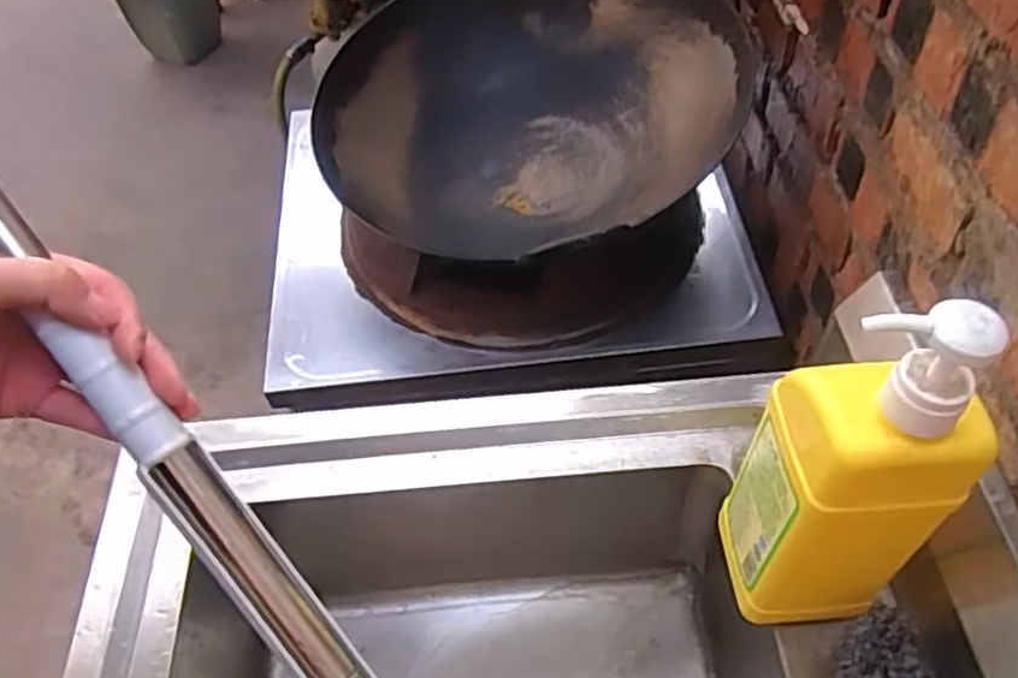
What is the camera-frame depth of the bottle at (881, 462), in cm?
45.4
